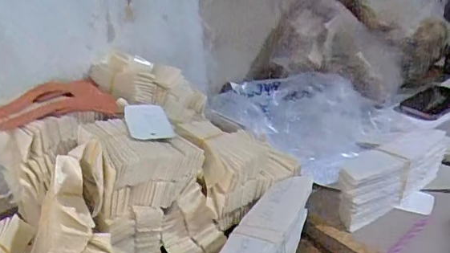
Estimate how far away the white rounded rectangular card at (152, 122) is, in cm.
56.5
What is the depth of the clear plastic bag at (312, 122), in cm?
78.3
